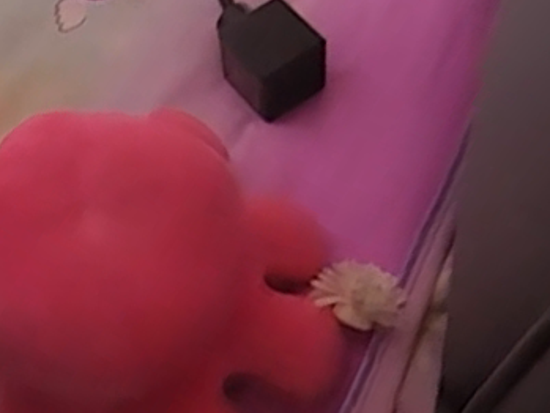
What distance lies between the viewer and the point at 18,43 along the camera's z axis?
53.8 cm

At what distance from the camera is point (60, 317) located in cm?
33.9

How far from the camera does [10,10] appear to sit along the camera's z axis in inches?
21.90

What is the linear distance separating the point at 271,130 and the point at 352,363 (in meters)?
0.158

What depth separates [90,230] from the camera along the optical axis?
343 millimetres

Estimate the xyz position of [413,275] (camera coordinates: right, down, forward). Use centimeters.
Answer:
(6.4, 3.1, 43.9)

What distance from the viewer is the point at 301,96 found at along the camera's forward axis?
0.518 m

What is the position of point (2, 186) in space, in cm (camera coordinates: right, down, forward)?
(-11.2, -0.8, 36.2)

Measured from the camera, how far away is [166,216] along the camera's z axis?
34.7cm

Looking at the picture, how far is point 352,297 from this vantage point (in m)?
0.410

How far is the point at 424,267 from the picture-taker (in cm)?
44.4

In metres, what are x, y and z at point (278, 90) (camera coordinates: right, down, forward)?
(0.001, -0.066, 0.513)

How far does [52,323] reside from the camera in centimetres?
34.0
